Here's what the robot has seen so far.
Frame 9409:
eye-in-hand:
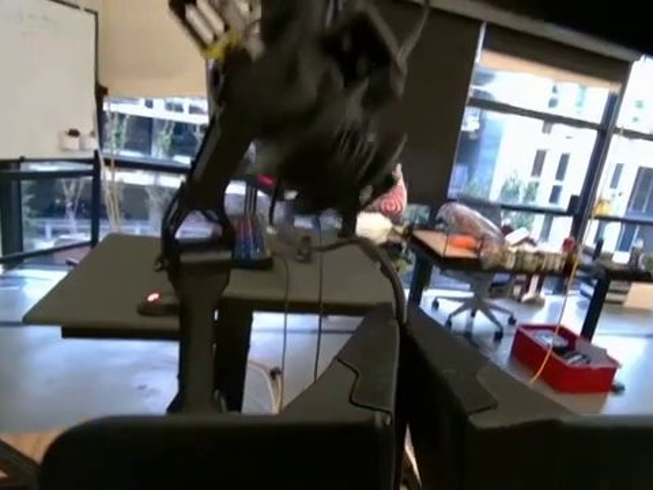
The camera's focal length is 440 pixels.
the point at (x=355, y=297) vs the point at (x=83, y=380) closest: The point at (x=355, y=297)
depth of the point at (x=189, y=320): 2.0ft
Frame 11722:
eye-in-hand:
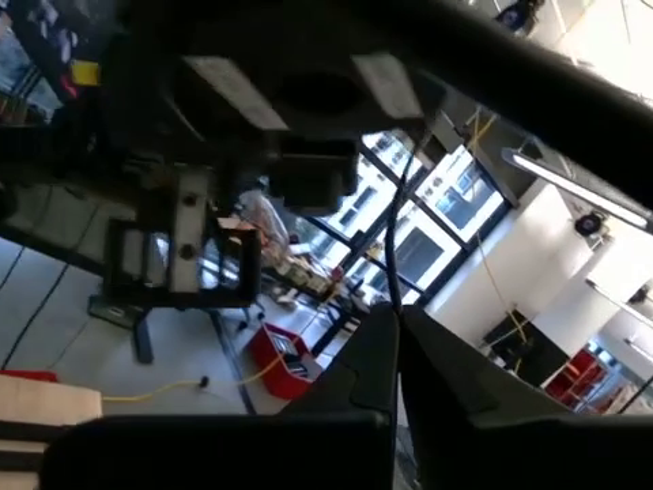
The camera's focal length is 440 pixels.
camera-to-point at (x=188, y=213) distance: 0.6ft
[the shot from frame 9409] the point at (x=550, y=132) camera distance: 12.1ft
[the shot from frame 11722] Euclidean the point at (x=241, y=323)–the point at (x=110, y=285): 11.6ft
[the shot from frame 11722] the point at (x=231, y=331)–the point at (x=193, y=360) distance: 2.1ft
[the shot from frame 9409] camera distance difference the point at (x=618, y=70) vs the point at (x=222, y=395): 8.5ft
